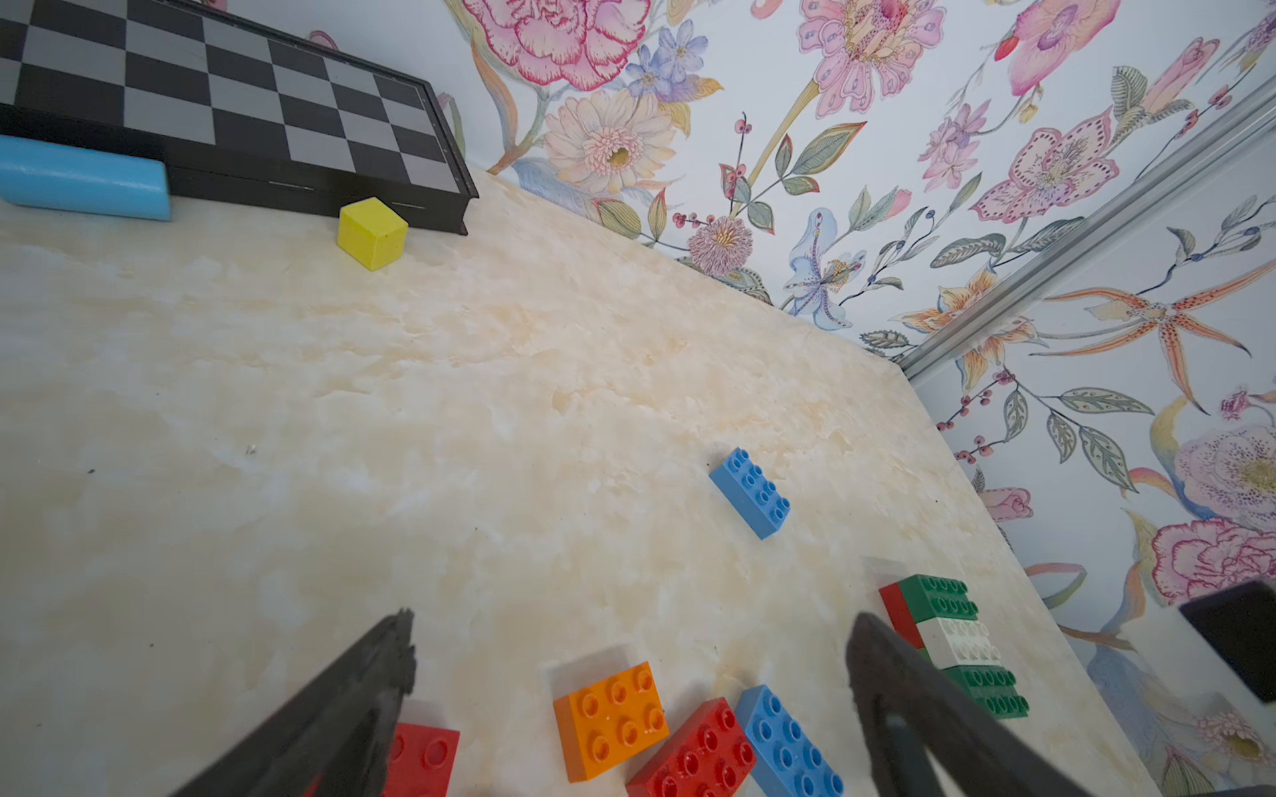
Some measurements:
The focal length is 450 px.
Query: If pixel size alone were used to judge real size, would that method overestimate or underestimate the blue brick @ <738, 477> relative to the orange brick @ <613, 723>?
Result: underestimate
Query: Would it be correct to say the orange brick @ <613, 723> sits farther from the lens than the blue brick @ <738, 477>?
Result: no
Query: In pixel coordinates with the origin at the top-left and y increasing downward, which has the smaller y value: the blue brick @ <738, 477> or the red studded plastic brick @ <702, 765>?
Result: the blue brick
